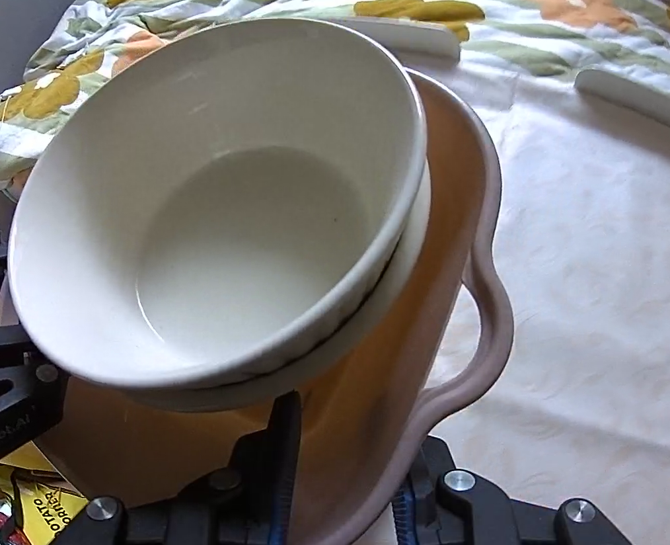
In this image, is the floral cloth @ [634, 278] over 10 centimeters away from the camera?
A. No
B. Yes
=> B. Yes
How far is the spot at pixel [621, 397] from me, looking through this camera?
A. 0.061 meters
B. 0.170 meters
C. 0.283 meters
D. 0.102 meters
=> B. 0.170 meters
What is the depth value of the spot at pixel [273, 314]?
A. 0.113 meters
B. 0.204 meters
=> A. 0.113 meters
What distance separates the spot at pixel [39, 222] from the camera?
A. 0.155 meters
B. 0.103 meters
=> B. 0.103 meters
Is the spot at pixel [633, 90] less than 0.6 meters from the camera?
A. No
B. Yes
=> B. Yes
